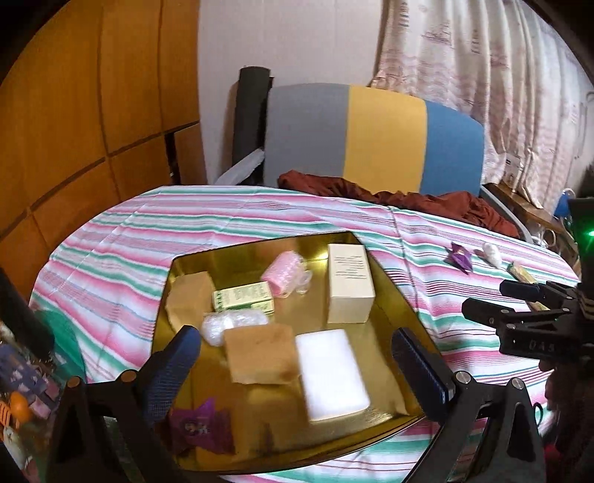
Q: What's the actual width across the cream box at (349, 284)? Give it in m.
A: Probably around 0.053 m.
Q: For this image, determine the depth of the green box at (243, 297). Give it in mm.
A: 268 mm.
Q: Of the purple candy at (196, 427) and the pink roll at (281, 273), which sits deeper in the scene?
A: I think the pink roll.
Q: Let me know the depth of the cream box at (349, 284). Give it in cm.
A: It's 25.2 cm away.
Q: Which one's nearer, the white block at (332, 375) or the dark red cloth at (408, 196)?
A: the white block
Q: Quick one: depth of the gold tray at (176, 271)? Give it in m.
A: Depth: 0.292 m.
